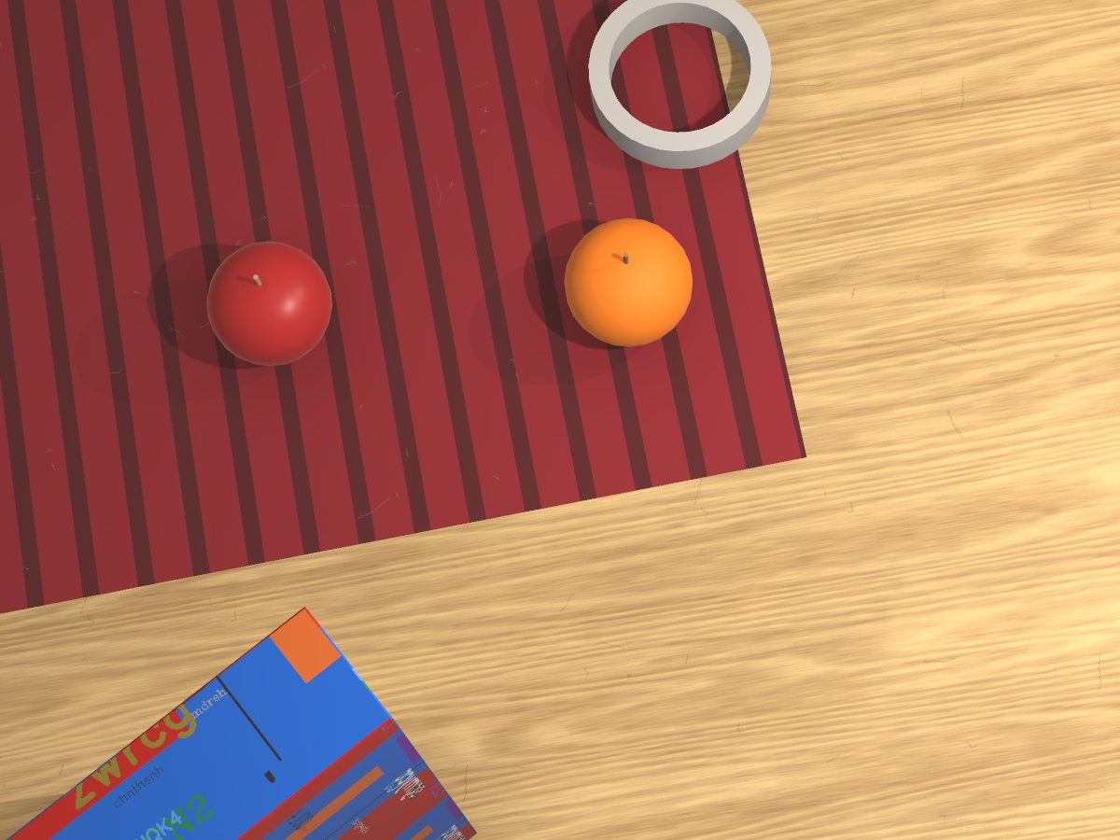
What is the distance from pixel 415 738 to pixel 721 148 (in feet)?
1.15

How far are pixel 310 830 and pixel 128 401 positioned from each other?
15.67 inches

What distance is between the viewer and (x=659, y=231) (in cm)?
124.0

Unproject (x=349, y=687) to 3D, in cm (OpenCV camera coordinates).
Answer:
(-7.8, 9.9, 89.8)

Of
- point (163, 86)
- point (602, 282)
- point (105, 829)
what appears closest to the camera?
point (105, 829)

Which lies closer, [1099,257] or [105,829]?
[105,829]

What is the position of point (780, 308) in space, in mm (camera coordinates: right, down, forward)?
(116, -59, 1278)

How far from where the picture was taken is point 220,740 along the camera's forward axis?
0.90 meters

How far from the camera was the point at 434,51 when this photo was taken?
4.375 ft

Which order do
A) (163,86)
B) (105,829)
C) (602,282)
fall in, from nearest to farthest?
1. (105,829)
2. (602,282)
3. (163,86)

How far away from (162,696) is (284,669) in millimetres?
353

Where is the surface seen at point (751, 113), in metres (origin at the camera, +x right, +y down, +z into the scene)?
(0.102, -0.163, 1.285)

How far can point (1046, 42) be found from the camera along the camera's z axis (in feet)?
4.31

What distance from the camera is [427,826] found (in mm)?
1106

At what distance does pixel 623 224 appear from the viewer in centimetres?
124.0

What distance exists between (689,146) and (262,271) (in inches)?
9.25

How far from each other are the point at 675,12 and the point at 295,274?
0.848ft

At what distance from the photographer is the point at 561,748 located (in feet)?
3.99

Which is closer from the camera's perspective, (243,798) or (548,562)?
(243,798)

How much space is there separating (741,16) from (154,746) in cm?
58.3

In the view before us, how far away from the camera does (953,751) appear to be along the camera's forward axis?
1.20 m

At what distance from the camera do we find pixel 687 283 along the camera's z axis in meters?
1.24

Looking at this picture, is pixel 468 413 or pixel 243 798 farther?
pixel 468 413
